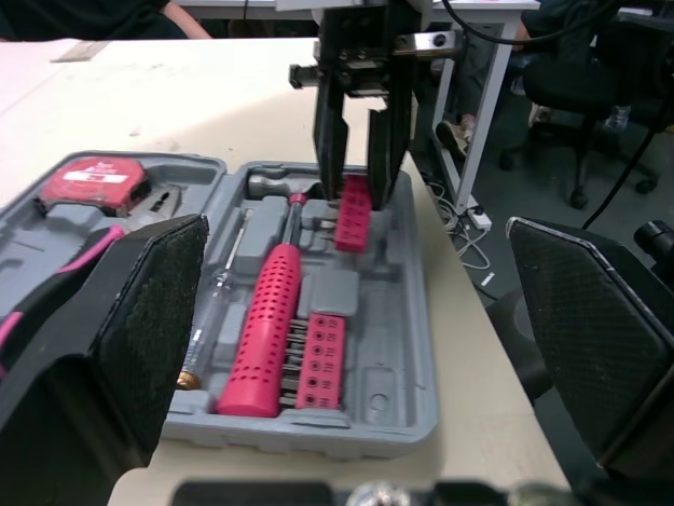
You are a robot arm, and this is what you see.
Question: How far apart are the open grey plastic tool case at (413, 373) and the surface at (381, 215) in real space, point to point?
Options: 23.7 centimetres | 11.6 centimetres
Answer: 11.6 centimetres

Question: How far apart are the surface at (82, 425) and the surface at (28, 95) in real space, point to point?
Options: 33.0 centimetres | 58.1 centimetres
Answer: 58.1 centimetres

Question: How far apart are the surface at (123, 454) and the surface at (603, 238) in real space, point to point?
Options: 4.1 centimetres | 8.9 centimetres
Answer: 8.9 centimetres

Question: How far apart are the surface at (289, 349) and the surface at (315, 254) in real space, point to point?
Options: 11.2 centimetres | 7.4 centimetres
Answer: 7.4 centimetres

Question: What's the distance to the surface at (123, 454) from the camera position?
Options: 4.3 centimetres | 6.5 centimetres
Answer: 6.5 centimetres

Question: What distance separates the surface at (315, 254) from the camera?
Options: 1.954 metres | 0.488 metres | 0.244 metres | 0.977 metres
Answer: 0.244 metres

